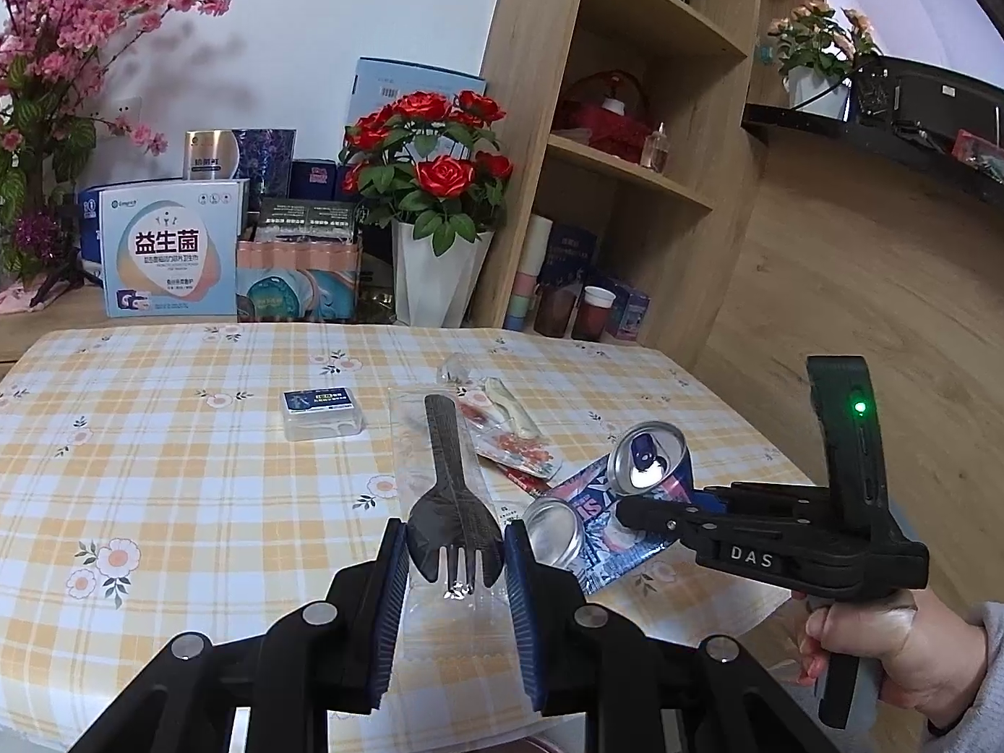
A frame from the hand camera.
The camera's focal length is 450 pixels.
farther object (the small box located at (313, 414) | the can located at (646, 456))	small box
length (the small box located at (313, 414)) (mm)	77
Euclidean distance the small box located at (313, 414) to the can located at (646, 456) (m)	0.303
